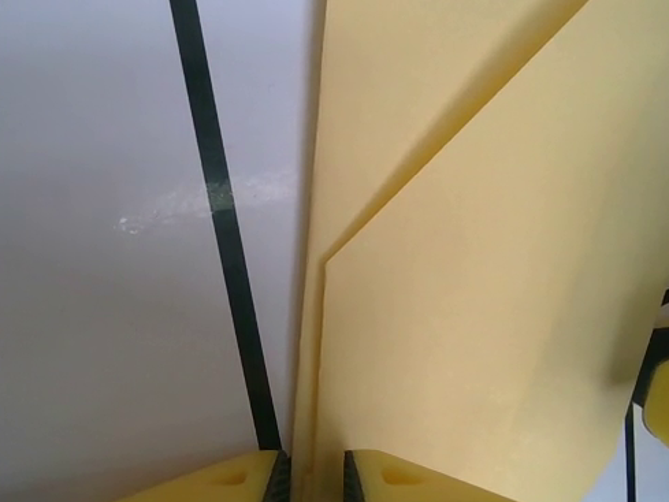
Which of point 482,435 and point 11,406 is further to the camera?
point 482,435

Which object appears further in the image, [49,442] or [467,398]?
[467,398]

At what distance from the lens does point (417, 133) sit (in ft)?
0.33

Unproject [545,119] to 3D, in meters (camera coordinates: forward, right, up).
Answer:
(0.119, 0.045, 0.028)

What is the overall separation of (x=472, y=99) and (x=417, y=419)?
64 millimetres

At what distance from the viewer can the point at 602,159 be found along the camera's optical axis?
0.425 feet

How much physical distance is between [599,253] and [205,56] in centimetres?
10.2

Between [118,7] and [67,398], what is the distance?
0.179 feet

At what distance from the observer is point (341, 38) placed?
3.60 inches

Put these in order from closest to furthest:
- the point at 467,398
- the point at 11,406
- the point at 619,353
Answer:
the point at 11,406, the point at 467,398, the point at 619,353

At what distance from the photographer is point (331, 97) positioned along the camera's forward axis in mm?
91

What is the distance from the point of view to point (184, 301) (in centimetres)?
8.1

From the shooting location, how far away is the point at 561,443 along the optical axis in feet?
0.43

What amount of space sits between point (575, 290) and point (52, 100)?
11.4 cm

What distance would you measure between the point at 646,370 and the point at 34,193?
14.3 centimetres

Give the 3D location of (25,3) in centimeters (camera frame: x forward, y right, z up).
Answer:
(6.8, -3.9, 3.1)

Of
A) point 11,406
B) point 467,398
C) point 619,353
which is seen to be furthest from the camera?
point 619,353

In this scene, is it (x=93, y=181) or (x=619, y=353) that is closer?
(x=93, y=181)

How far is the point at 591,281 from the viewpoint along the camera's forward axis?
0.430 ft

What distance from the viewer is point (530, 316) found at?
0.12m

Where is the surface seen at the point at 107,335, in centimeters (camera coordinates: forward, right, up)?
(7.6, -3.3, -1.2)

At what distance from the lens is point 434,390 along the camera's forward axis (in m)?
0.11

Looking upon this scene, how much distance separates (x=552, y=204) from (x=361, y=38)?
5.8 centimetres
